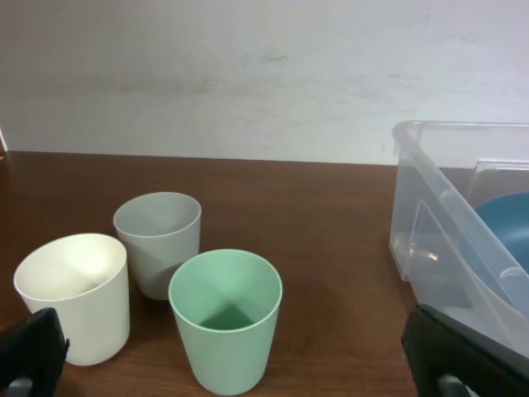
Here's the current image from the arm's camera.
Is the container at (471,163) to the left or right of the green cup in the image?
right
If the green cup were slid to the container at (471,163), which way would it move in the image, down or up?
up
